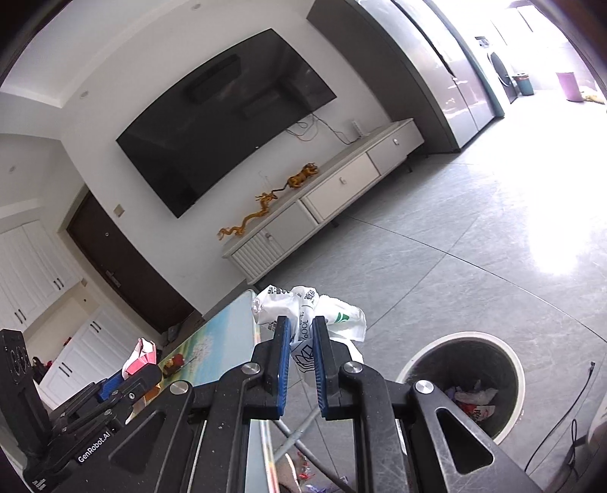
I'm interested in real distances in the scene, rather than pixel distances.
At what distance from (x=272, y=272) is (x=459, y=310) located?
144.9 cm

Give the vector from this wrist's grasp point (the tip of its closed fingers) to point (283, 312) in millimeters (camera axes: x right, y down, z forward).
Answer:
(-9, -13, -16)

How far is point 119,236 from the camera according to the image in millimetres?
2045

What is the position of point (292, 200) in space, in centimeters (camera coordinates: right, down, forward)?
(-4.9, -42.5, 151.7)

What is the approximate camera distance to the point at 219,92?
1.33 metres

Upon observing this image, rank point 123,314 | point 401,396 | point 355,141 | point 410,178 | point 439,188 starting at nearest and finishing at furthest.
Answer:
point 401,396
point 439,188
point 410,178
point 355,141
point 123,314

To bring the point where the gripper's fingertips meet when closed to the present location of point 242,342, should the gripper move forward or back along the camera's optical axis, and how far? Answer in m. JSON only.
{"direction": "forward", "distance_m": 0.304}

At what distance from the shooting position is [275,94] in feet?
4.72

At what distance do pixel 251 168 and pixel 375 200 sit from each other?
0.97 meters

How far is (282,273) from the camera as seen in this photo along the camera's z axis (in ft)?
5.69

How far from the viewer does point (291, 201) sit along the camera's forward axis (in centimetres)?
151.8

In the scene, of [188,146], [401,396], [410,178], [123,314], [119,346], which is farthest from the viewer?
[123,314]

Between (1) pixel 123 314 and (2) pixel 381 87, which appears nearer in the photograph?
(2) pixel 381 87

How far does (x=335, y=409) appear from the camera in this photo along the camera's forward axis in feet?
0.21

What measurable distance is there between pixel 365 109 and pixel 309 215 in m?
1.18

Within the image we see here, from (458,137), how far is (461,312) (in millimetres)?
1500

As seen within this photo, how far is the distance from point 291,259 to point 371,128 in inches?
53.97

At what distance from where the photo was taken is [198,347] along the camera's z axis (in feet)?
1.78

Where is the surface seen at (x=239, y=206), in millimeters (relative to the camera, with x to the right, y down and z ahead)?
(-451, -441, 1693)

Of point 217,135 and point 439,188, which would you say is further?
point 217,135

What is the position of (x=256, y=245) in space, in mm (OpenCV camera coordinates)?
(-288, -128, 1547)

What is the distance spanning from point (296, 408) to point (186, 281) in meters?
1.47

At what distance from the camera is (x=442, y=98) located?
1166 mm

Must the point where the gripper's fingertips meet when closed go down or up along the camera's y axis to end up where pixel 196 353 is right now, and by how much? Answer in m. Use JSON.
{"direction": "down", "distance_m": 0.193}

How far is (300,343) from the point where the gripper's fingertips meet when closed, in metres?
0.02

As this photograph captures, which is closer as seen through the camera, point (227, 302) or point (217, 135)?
point (217, 135)

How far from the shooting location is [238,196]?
1.67 meters
